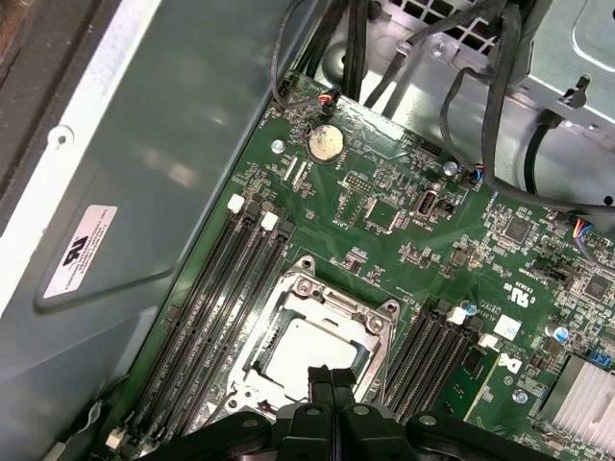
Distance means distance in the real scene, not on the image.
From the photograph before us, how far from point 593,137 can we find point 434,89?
0.10 meters

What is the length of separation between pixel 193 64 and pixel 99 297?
90 mm

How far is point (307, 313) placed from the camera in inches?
8.45

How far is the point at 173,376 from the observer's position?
0.22 metres

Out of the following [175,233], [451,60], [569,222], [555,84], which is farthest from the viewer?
[451,60]

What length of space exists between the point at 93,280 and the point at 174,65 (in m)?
0.08

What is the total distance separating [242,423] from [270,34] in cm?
16.2

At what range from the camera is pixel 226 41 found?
137 millimetres

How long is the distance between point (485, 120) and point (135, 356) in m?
0.23

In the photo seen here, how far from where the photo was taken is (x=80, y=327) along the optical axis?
0.14 m

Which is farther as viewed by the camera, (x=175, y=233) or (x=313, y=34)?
(x=313, y=34)

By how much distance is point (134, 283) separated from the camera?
16.7 centimetres

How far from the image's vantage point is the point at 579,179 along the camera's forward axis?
234 millimetres

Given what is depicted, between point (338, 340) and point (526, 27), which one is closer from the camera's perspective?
point (526, 27)

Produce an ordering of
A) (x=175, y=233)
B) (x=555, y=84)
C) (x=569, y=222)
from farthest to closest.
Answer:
(x=569, y=222) > (x=175, y=233) > (x=555, y=84)

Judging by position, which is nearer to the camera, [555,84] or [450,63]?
[555,84]

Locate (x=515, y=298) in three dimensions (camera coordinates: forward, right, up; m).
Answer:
(0.222, 0.122, -0.037)

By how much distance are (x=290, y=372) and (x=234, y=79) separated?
15.6 cm

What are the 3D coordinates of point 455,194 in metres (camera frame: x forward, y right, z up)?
(0.221, 0.086, 0.024)

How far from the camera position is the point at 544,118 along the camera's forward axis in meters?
0.23

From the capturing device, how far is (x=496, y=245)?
0.22m

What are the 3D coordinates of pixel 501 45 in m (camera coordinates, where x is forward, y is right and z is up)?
(0.149, 0.077, 0.075)

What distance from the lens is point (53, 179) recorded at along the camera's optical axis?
73 millimetres
